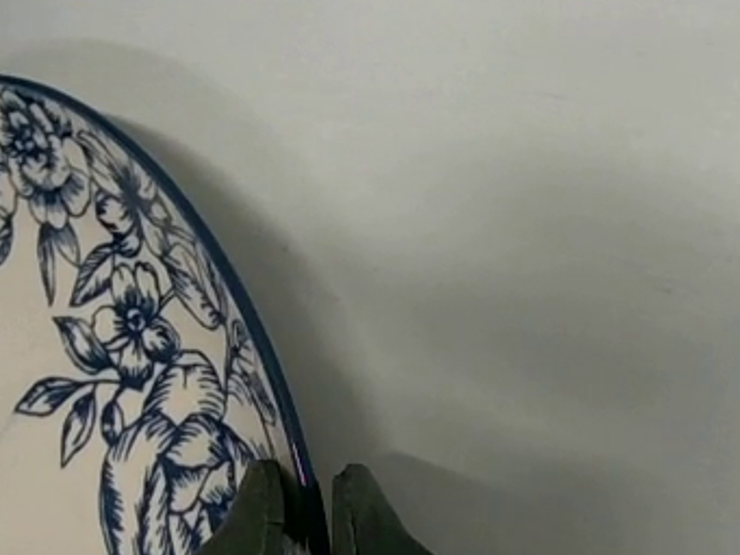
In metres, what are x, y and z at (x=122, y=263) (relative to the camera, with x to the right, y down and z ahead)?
(-0.052, -0.003, 0.180)

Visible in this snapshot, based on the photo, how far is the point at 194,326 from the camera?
16.9 centimetres

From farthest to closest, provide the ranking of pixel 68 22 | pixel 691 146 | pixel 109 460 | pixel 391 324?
pixel 68 22, pixel 109 460, pixel 391 324, pixel 691 146

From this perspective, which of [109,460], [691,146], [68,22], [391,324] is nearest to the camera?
[691,146]

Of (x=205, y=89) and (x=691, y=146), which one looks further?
(x=205, y=89)

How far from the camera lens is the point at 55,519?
193mm

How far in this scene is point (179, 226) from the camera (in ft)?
0.56

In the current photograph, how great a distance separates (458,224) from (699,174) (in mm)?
41

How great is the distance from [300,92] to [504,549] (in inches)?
3.80

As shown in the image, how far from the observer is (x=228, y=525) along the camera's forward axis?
10.9 cm

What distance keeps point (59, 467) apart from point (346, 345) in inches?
3.12

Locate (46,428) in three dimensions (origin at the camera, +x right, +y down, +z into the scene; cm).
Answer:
(-7.6, 3.5, 19.5)

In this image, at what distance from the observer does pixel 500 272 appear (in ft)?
0.50

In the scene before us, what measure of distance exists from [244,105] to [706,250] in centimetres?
9.6

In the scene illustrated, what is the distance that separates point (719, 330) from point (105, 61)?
14.6cm

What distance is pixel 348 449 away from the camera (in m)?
0.16

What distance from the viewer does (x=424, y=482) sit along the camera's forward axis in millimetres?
156

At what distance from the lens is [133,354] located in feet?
0.59

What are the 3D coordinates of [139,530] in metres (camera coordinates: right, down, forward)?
(-0.050, 0.055, 0.179)

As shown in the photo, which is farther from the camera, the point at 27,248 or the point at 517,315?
the point at 27,248

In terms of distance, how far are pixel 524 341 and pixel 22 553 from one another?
0.13 meters

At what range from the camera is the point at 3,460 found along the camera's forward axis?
203 mm

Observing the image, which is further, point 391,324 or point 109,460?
point 109,460
